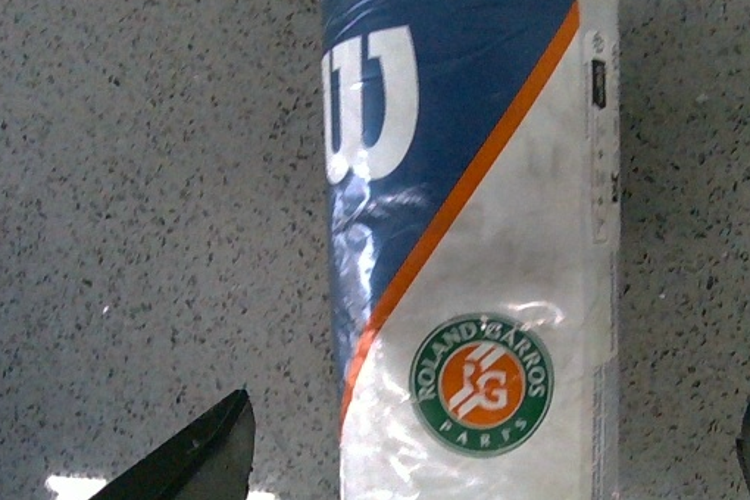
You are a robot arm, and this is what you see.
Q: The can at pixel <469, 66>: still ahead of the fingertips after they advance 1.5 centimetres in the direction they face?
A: yes
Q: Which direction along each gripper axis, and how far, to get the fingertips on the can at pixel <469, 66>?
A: left: 0.2 centimetres, up: 5.0 centimetres and forward: 3.8 centimetres
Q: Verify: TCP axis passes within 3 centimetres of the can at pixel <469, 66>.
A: no
